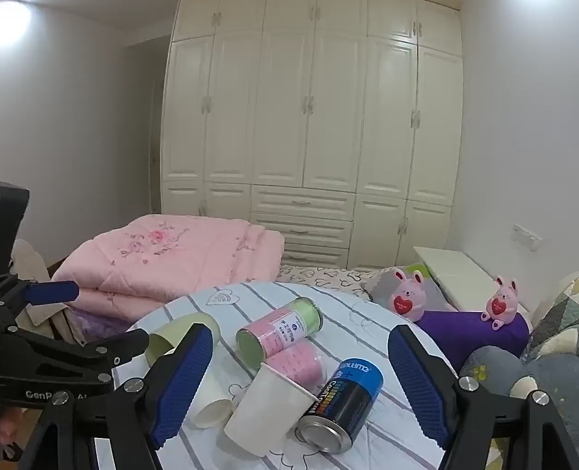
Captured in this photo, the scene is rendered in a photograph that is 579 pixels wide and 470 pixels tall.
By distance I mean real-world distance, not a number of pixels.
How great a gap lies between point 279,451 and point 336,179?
77.83 inches

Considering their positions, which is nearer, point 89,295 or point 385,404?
point 385,404

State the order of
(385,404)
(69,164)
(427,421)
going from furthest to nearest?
1. (69,164)
2. (385,404)
3. (427,421)

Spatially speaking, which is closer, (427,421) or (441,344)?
(427,421)

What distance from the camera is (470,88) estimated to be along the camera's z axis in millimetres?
1590

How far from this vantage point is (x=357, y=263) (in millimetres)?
2227

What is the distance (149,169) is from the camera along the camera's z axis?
11.820 feet

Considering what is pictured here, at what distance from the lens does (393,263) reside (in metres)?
2.183

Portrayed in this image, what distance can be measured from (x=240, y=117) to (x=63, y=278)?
5.417ft

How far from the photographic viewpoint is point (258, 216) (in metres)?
2.229

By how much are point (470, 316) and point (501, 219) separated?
0.911 m

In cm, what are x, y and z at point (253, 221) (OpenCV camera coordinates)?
(-28.9, -10.5, 224.7)

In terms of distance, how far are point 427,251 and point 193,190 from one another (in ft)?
6.080

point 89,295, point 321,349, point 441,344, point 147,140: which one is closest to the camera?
point 321,349

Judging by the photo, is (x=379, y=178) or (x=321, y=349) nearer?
(x=321, y=349)

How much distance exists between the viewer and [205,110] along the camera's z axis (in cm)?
203.5

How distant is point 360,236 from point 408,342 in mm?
2134

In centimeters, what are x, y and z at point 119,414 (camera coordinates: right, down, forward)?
(-5.0, 5.0, 5.8)

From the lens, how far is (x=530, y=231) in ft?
3.296

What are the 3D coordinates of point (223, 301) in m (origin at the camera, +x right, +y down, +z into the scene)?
(-0.133, 0.133, 0.546)

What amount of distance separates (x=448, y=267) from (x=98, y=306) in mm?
1787

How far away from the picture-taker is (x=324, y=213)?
215.5cm

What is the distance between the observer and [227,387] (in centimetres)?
33.7
